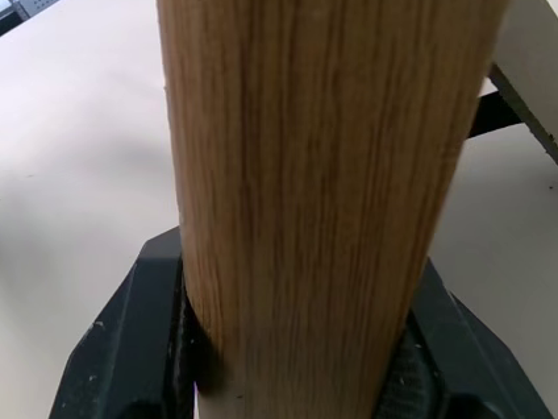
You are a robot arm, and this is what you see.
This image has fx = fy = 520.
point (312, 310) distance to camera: 6 cm
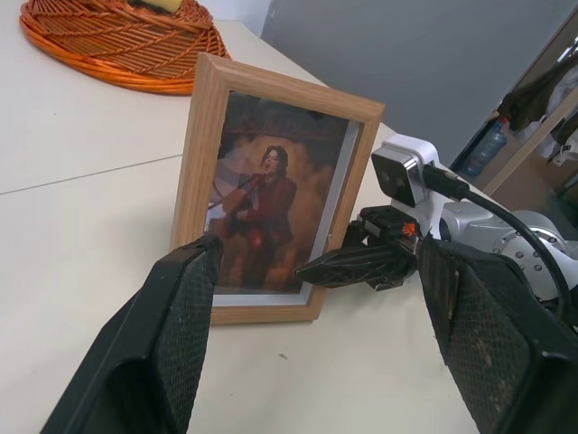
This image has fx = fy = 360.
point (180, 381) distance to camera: 7 cm
